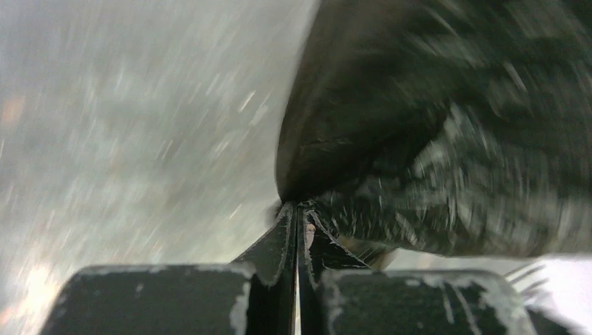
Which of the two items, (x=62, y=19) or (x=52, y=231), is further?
(x=62, y=19)

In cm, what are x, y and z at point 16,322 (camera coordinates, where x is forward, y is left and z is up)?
(27.1, 24.0, -13.3)

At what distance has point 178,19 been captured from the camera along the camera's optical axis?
37.2 centimetres

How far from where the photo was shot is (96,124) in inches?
13.38

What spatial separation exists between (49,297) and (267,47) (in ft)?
1.127

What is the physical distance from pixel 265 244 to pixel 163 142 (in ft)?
1.043

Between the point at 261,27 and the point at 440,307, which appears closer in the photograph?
the point at 440,307

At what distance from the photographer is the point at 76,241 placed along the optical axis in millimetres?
306

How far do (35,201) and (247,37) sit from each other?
0.927 feet

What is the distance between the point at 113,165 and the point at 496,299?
0.377 m

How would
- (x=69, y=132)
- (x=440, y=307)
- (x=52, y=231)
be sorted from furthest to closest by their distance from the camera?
(x=69, y=132) > (x=52, y=231) > (x=440, y=307)

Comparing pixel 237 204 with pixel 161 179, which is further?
pixel 237 204

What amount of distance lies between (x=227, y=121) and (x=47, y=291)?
0.252m

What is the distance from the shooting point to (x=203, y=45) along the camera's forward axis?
0.380 metres

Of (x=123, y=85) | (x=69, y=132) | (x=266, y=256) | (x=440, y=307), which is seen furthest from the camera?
(x=123, y=85)

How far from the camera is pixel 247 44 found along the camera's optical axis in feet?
1.277

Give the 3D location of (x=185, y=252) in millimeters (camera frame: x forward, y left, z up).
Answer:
(354, 124, -96)

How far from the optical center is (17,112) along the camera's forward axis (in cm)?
30.8

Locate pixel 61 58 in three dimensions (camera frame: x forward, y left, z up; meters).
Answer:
(0.334, 0.249, 0.116)

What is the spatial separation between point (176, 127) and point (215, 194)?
0.304ft

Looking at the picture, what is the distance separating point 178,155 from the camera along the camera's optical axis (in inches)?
14.80

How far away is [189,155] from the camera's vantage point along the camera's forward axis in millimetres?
382

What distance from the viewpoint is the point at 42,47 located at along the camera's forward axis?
329 millimetres
